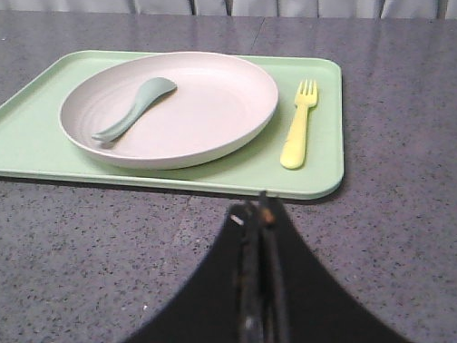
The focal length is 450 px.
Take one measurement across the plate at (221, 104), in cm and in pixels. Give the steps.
Actual size ≈ 22.0 cm
Edges: (63, 129), (277, 92)
Size in pixels = √((277 − 63)² + (129 − 92)²) = 217 px
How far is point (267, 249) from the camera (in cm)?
8.9
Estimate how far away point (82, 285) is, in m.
0.31
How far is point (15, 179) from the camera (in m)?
0.42
